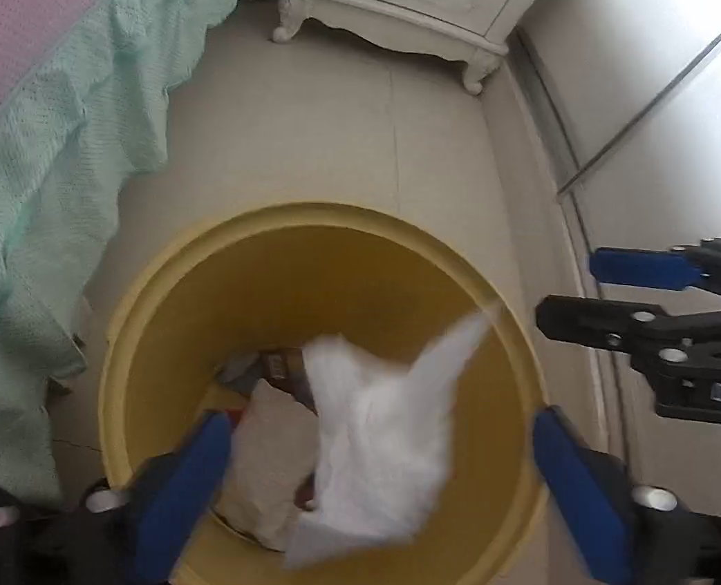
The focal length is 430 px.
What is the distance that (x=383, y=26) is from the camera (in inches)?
28.39

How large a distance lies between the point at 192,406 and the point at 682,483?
0.56 m

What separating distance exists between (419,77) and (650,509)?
3.041 ft

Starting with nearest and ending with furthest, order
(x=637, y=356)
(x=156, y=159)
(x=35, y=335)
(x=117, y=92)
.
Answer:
(x=637, y=356) < (x=35, y=335) < (x=117, y=92) < (x=156, y=159)

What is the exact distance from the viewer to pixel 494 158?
0.79 metres

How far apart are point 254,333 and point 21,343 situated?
0.781ft

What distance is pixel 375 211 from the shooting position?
283mm

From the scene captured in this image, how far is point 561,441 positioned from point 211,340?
324 mm

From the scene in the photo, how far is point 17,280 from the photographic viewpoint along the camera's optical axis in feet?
0.64

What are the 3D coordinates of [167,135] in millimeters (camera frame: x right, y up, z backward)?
(-299, 242, -577)

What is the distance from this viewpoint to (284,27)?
0.72m

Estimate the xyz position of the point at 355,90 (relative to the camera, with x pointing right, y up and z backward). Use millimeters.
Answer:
(-13, 384, -747)

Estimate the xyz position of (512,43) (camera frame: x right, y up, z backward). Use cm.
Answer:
(32.9, 55.5, -78.4)

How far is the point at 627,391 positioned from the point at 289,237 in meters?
0.46

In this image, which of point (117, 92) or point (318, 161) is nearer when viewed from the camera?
point (117, 92)

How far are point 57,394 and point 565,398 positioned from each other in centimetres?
67.0

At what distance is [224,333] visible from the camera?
375 mm

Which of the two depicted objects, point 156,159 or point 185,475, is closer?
point 185,475

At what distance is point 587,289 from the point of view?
548 millimetres

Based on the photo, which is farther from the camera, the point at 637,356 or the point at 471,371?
the point at 471,371

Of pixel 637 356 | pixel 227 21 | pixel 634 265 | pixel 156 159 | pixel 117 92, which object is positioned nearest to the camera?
pixel 637 356

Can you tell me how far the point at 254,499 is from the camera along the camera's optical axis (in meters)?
0.40

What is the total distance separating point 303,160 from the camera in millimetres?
638
